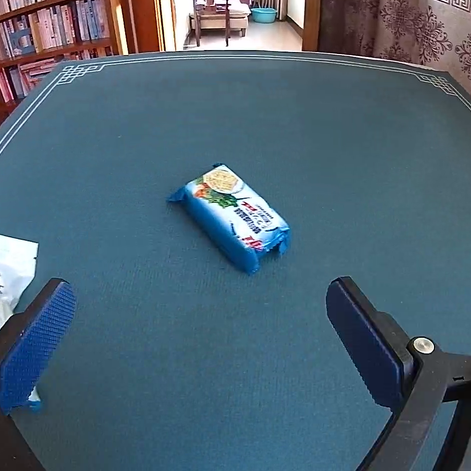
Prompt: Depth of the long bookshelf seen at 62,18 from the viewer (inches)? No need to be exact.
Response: 46

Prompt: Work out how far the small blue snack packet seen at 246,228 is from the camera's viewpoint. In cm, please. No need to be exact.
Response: 21

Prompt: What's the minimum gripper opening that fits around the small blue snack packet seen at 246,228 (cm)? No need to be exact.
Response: 5

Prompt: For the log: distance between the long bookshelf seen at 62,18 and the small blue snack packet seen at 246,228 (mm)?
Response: 1447

